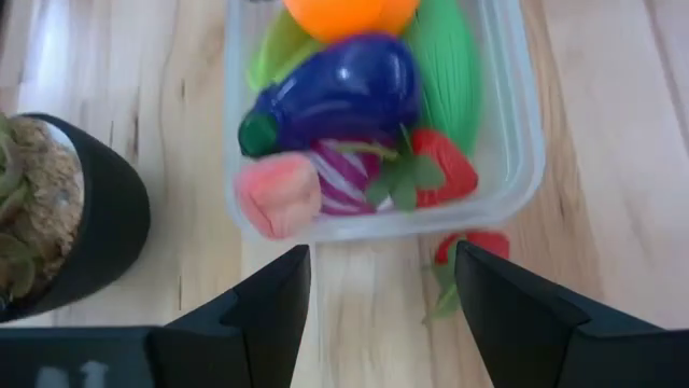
If the gripper must move toward the tupperware, should it shift left or right in this view?
[1] left [2] right
[2] right
After a quarter turn to the right, which edge would the tupperware be closer to, the top or bottom?
[1] top [2] bottom
[2] bottom
